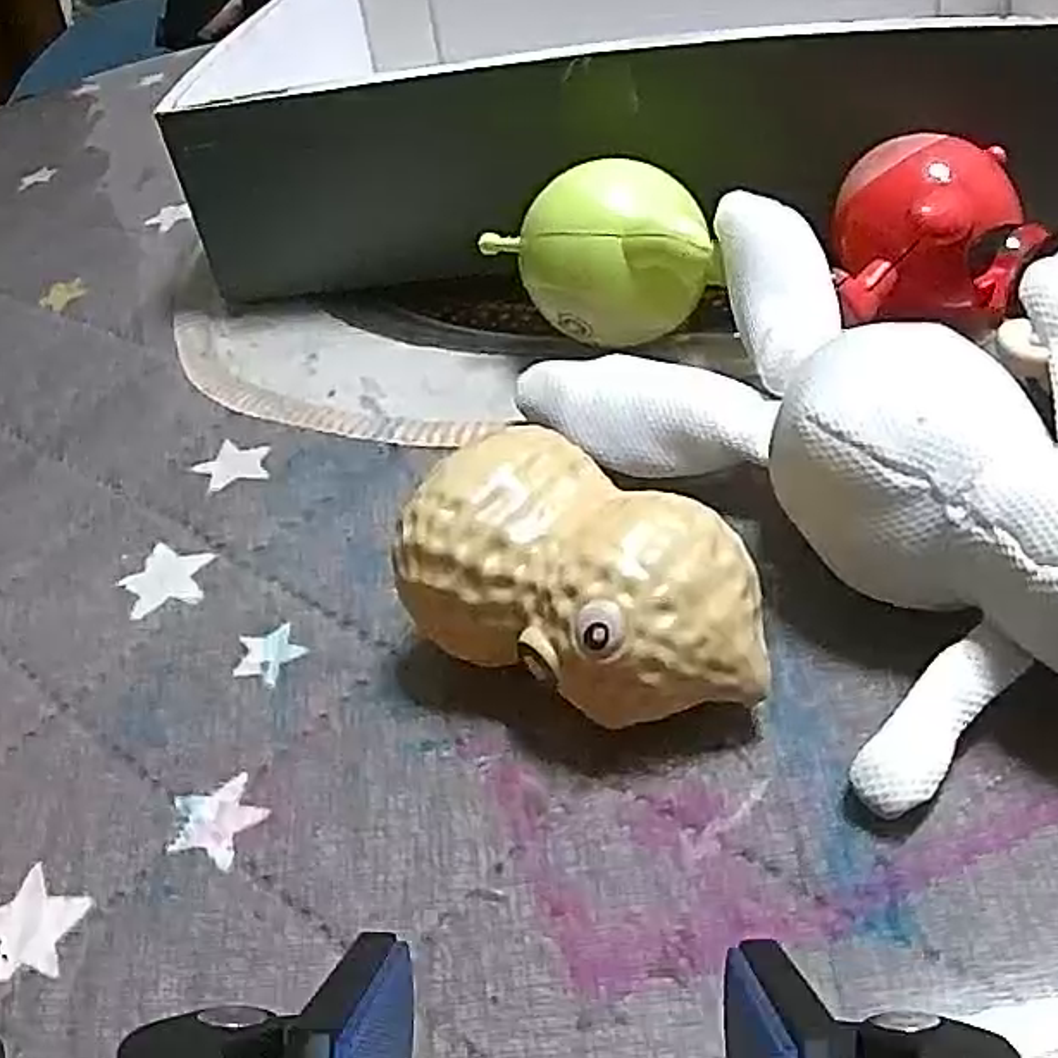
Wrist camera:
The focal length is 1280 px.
What's farther from the viewpoint: the green ball toy seen at x=616, y=257 or the white plush rabbit seen at x=912, y=460? the green ball toy
Across, is the green ball toy seen at x=616, y=257 bigger than 10 cm? no
Tell me the distance between the camera and the red toy seen at x=922, y=219. 28.2 cm
